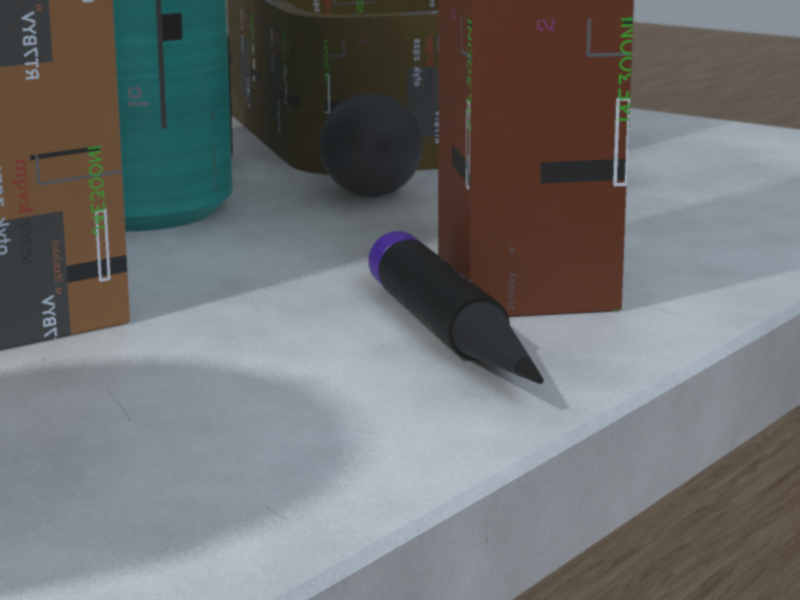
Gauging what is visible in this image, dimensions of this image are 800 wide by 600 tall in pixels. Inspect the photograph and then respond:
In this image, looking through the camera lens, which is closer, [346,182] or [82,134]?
[82,134]

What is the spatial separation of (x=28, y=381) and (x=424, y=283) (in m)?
0.10

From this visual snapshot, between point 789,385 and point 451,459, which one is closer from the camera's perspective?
point 451,459

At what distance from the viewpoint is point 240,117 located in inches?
25.74

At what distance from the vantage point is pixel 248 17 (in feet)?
2.04

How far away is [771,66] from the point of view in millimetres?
4655

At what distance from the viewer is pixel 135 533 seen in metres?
0.30

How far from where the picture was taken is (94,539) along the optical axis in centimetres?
29.5

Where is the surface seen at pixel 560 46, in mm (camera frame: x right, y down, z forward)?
(38, -61, 397)

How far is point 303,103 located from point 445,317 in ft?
0.66

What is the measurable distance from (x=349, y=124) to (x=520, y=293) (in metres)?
0.13

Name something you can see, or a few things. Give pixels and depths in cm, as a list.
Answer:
- ball (371,144): 51.8 cm

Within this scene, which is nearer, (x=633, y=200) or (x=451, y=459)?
(x=451, y=459)

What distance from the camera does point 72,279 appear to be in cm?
39.9

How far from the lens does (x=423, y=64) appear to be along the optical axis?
22.17 inches

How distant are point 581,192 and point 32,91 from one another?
134mm

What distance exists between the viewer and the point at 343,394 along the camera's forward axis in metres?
0.36

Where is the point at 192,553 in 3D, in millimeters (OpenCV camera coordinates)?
(-36, 44, 290)
